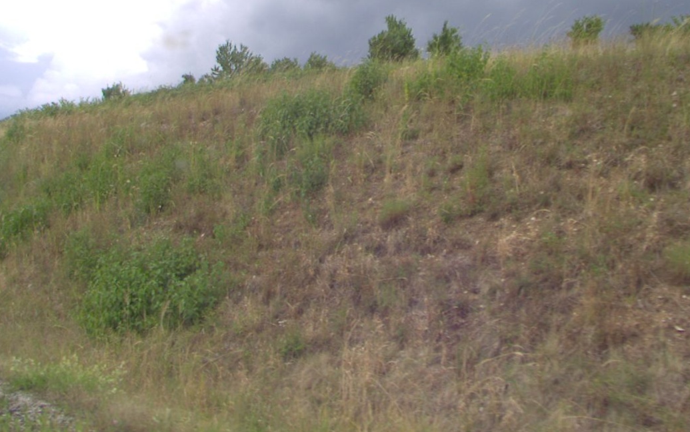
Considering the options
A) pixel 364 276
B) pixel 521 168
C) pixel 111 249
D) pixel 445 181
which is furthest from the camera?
pixel 111 249

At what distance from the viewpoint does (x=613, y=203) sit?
19.0 ft

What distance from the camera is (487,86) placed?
868 cm

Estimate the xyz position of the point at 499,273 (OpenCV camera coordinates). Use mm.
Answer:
(1432, 507, 6156)

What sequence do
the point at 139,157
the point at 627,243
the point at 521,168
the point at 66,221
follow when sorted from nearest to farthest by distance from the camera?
the point at 627,243 < the point at 521,168 < the point at 66,221 < the point at 139,157

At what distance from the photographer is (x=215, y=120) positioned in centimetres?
1170

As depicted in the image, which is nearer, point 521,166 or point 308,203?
point 521,166

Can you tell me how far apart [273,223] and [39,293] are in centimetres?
333

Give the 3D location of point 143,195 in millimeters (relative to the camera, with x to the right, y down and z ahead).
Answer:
(-2946, -289, 9527)

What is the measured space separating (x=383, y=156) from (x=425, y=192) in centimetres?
111

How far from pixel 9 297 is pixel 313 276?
4580mm

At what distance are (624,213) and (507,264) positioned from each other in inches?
44.9

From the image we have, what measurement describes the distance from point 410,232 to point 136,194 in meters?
4.87

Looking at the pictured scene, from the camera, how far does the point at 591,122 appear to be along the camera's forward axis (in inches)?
290

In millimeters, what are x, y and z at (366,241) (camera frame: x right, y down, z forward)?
(225, 257, 7151)

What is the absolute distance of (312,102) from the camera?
945 centimetres

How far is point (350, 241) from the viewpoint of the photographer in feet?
23.9

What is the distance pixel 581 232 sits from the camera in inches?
241

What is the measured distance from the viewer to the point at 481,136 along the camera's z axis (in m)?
8.10

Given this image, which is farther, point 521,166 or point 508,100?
point 508,100

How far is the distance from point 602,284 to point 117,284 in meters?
5.16

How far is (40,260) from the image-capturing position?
374 inches

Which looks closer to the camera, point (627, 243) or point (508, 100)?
point (627, 243)
